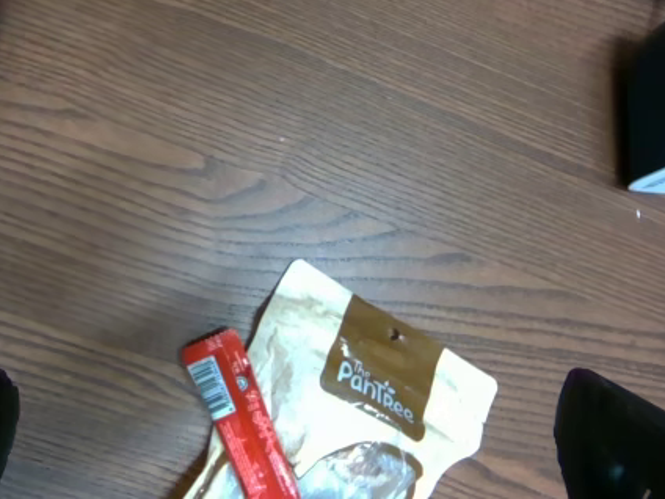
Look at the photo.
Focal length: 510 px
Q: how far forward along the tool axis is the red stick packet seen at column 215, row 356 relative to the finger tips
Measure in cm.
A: 15 cm.
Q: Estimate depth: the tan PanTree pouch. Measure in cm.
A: 29 cm.
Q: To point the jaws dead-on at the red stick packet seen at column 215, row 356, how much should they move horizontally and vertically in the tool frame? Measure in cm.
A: 3 cm to the left; 12 cm down.
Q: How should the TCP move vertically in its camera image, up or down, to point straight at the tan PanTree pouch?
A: Down.
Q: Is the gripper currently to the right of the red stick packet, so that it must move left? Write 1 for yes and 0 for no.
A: 1
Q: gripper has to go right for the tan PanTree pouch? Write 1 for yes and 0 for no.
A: 1
